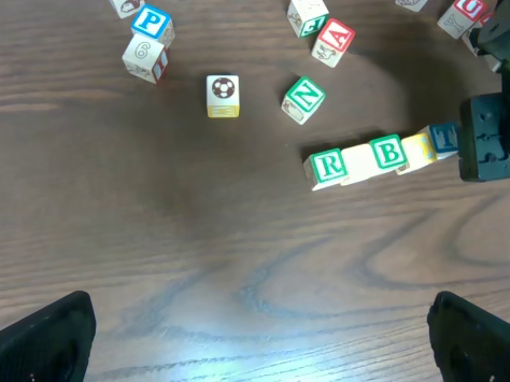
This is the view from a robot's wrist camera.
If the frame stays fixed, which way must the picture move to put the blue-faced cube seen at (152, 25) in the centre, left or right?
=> right
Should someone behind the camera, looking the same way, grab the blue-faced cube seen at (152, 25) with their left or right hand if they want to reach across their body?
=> right
